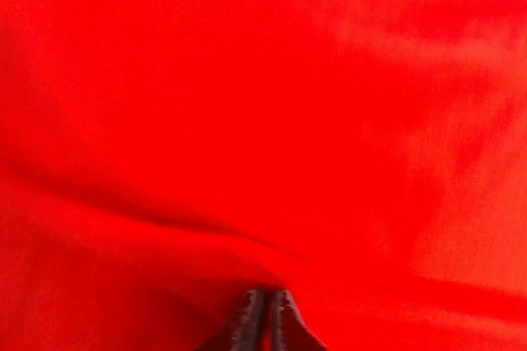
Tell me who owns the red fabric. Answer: I can't tell from the photo who owns the red fabric.
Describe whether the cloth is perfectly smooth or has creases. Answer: It has some creases
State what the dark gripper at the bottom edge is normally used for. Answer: It is normally used for grasping and holding objects.
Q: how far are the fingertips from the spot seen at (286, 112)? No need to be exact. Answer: 0.06 m
